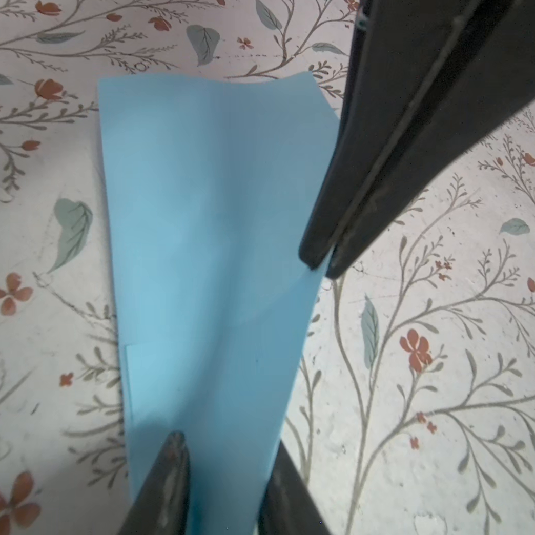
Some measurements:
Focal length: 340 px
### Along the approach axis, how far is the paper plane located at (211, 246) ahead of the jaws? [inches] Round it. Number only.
2

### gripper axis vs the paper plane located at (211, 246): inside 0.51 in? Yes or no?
no

